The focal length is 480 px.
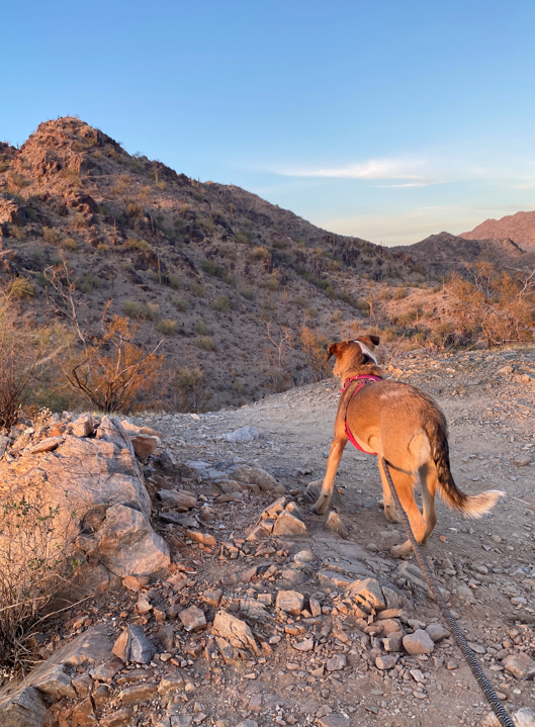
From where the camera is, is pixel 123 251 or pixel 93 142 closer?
pixel 123 251

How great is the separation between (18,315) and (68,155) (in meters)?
20.8

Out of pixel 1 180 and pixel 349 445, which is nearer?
pixel 349 445

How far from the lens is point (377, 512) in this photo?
490 cm

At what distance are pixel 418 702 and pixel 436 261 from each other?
51.1 metres

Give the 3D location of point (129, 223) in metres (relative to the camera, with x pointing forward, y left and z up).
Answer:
(31.77, 9.15, 9.28)

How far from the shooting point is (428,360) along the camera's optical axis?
11977 millimetres

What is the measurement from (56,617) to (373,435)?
2713 millimetres

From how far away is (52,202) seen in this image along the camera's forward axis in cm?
3036

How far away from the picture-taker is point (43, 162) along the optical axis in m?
34.0

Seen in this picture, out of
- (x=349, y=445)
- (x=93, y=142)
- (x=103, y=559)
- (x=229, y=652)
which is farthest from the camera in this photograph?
(x=93, y=142)

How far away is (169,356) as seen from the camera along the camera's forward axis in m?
22.2

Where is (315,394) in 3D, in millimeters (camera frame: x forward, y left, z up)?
(11728, -1152, -762)

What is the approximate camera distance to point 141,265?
28329mm

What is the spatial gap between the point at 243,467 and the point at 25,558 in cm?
242

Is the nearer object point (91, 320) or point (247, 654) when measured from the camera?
point (247, 654)

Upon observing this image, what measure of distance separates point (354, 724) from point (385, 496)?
8.41 ft

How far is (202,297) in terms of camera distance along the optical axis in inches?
1123

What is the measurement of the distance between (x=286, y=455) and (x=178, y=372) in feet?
47.3

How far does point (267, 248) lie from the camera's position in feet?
125

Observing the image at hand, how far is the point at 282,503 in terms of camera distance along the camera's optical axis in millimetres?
4267

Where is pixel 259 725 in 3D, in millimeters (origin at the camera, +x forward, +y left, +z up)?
(2262, 39, -1707)

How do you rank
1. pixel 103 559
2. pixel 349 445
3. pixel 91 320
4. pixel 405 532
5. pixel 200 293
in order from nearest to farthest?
pixel 103 559
pixel 405 532
pixel 349 445
pixel 91 320
pixel 200 293
